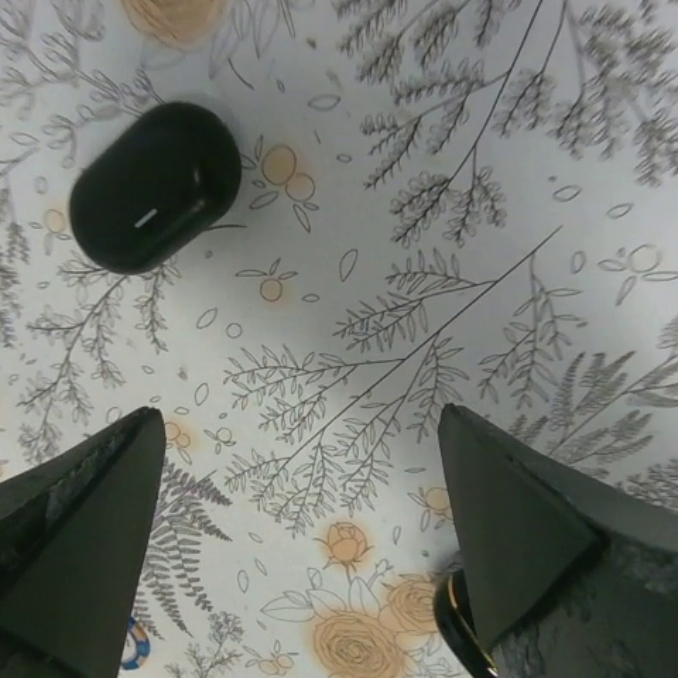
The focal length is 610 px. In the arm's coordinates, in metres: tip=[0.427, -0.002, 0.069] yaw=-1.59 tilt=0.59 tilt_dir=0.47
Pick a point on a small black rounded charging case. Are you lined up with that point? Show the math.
Small black rounded charging case: at (158, 187)
Going straight down, the gripper lands at: (362, 332)
Offset right in the picture ≈ -0.060 m
Offset up in the picture ≈ 0.050 m
Picture right, in the arm's axes = (cos(yaw), sin(yaw)) = (cos(-1.59), sin(-1.59)) = (-0.019, -1.000)
Picture up, in the arm's axes = (-sin(yaw), cos(yaw)) = (1.000, -0.019)
Move = offset right · picture right + offset up · picture up = -0.060 · (-0.019, -1.000) + 0.050 · (1.000, -0.019) = (0.051, 0.059) m
Target = tip + move = (0.427, -0.002) + (0.051, 0.059) = (0.478, 0.057) m
Length of the move = √(0.051² + 0.059²) = 0.078 m
Lined up (within 0.02 m)? 0.078 ≥ 0.02, so no
